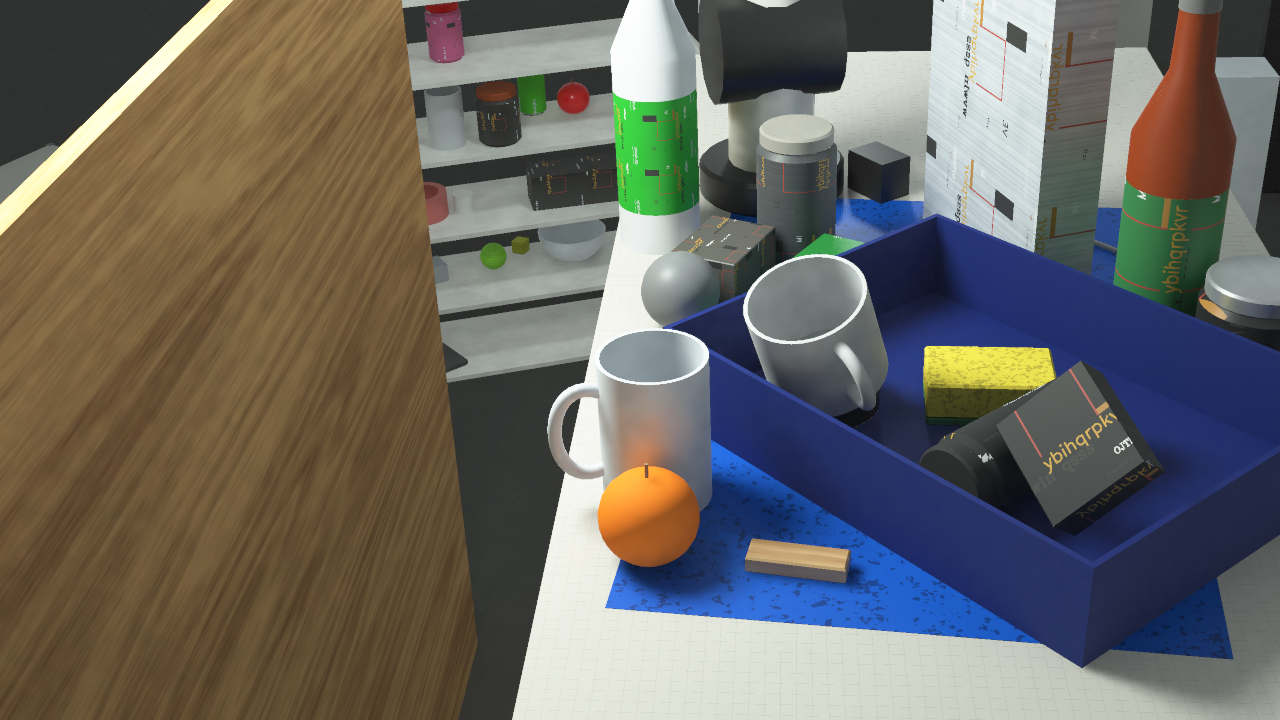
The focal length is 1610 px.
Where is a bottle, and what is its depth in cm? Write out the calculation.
Position in the image: (1178, 171)
Edges: (1129, 147), (1232, 162)
Apparent size = √((1232 - 1129)² + (162 - 147)²) = 104 px
Actual size ≈ 7.4 cm
Distance = focal length · actual size / apparent size = 1610 · 7.4 / 104 = 114.6 cm
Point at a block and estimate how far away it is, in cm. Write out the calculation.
Position in the image: (798, 560)
Edges: (747, 554), (849, 566)
Apparent size = √((849 - 747)² + (566 - 554)²) = 103 px
Actual size ≈ 6.7 cm
Distance = focal length · actual size / apparent size = 1610 · 6.7 / 103 = 104.7 cm
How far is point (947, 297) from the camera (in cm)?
138.7
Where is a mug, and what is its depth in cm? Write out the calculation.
Position in the image: (812, 312)
Edges: (758, 354), (876, 321)
Apparent size = √((876 - 758)² + (354 - 321)²) = 123 px
Actual size ≈ 8.7 cm
Distance = focal length · actual size / apparent size = 1610 · 8.7 / 123 = 113.9 cm
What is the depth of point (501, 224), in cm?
308.7
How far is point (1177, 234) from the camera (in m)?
1.207
